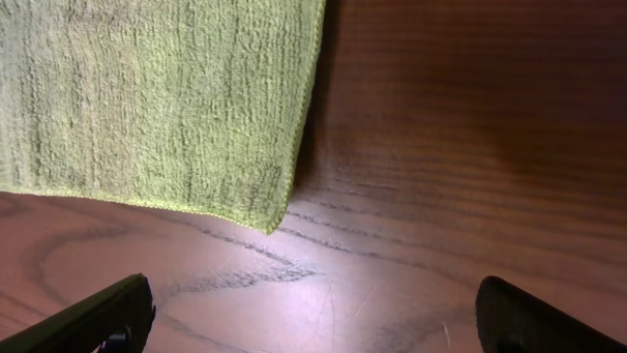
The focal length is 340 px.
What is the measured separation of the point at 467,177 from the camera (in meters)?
0.139

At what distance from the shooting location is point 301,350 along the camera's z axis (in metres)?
0.173

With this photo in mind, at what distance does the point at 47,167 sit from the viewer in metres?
0.197

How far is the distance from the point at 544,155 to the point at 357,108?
7.6cm

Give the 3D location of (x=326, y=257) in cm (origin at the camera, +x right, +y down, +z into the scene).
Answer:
(0.6, 3.9, 16.1)

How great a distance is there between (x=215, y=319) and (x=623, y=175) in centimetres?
19.6

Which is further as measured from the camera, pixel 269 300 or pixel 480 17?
pixel 269 300

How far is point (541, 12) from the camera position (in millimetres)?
124

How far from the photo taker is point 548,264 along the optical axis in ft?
0.449

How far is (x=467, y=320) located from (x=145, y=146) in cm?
17.8

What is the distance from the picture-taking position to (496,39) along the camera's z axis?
0.422 feet

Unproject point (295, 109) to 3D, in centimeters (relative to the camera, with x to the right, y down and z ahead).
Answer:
(-0.8, -3.1, 15.4)

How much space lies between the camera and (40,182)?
0.653ft

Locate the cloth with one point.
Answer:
(147,97)

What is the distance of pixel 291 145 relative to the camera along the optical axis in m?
0.154

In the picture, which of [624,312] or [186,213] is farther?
[186,213]

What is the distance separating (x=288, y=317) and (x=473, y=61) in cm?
14.5

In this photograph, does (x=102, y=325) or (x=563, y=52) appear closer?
(x=102, y=325)
